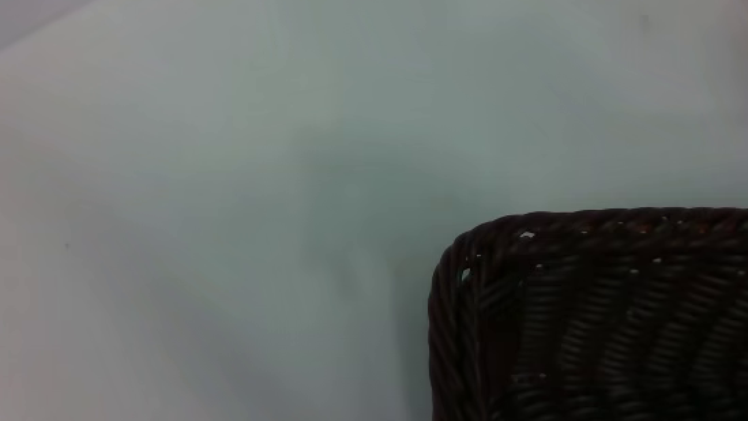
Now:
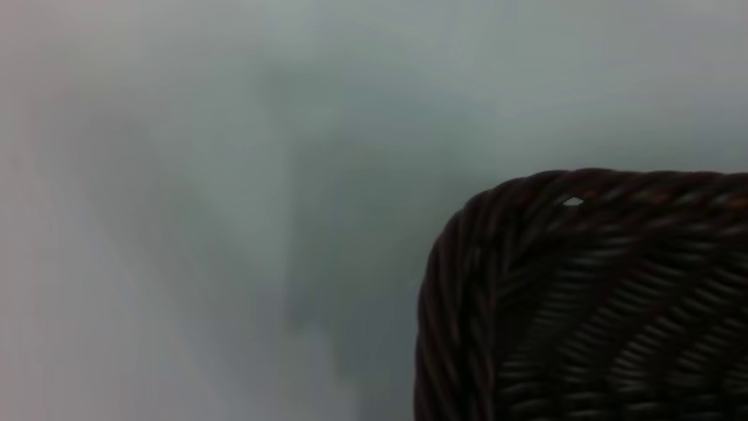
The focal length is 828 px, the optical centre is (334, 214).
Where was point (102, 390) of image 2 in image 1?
[246, 403]
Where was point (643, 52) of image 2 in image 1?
[634, 140]
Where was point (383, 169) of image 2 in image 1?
[441, 237]
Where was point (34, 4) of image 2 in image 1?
[183, 138]
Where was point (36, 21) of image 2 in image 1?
[185, 149]
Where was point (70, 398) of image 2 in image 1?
[223, 410]
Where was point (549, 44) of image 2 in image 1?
[560, 139]
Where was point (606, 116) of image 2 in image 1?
[610, 189]
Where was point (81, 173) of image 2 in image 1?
[221, 251]
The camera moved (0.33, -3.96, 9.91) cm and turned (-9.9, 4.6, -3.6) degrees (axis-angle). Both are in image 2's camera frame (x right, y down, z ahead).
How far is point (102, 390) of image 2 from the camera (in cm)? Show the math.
In image 1: (246, 403)
Lens distortion: small
With the camera's turn undone = (246, 403) rotated by (9.9, -4.6, 3.6) degrees = (174, 250)
Disparity in y = 250 - 390 = -140 px
Pixels from centre = 250 - 214 = 36 px
Depth = (focal length * move down - pixels from centre * move ahead) / disparity = (828 * (-3.96) - 36 * 9.91) / (-140) = (-3278.88 - 356.76) / (-140) = -3635.64 / (-140) = 26.0 cm
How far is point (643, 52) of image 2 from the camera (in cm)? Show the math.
In image 1: (634, 140)
Lens distortion: small
With the camera's turn undone = (634, 140) rotated by (9.9, -4.6, 3.6) degrees = (577, 13)
Disparity in x = 577 - 643 = -66 px
Pixels from centre = 577 - 334 = 243 px
Depth = (focal length * move right - pixels from centre * move ahead) / disparity = (828 * 0.33 - 243 * 9.91) / (-66) = (273.24 - 2408.13) / (-66) = -2134.89 / (-66) = 32.3 cm
